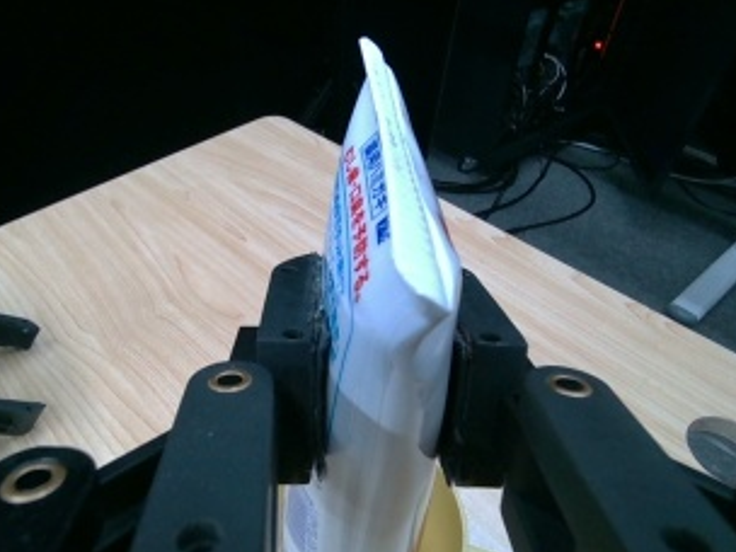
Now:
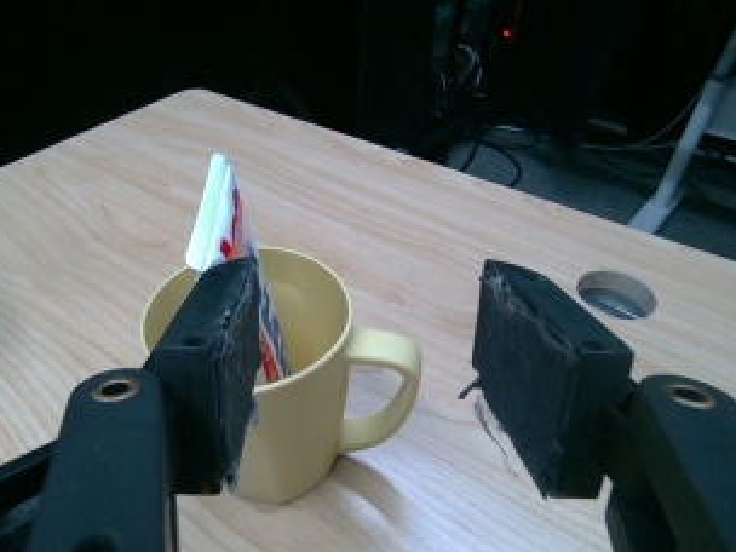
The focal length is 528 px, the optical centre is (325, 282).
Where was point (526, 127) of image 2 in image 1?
[606, 147]
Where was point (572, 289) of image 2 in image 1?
[681, 436]
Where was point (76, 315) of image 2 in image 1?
[145, 395]
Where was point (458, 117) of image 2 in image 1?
[535, 131]
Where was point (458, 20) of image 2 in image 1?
[549, 29]
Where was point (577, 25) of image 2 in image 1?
[682, 49]
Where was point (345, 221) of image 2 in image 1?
hidden
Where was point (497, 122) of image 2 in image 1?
[575, 137]
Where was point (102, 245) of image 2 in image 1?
[175, 307]
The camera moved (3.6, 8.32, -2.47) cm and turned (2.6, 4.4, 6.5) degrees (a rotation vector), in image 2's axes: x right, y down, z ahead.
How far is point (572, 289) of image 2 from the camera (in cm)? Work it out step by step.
In image 1: (681, 436)
Lens distortion: small
With the camera's turn undone = (681, 436) rotated by (-2.6, -4.4, -6.5) degrees = (644, 416)
Disparity in y = 416 − 289 = 127 px
Pixels from centre = 416 − 282 = 134 px
Depth = (focal length × move down − pixels from centre × move ahead) ÷ disparity = (528 × 8.32 − 134 × (-2.47)) ÷ 127 = (4392.96 − (-330.98)) ÷ 127 = 4723.94 ÷ 127 = 37.2 cm
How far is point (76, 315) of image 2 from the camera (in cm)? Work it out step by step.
In image 1: (145, 395)
Lens distortion: small
With the camera's turn undone = (145, 395) rotated by (-2.6, -4.4, -6.5) degrees = (112, 447)
Disparity in y = 447 − 315 = 132 px
Pixels from centre = 447 − 282 = 165 px
Depth = (focal length × move down − pixels from centre × move ahead) ÷ disparity = (528 × 8.32 − 165 × (-2.47)) ÷ 132 = (4392.96 − (-407.55)) ÷ 132 = 4800.51 ÷ 132 = 36.4 cm
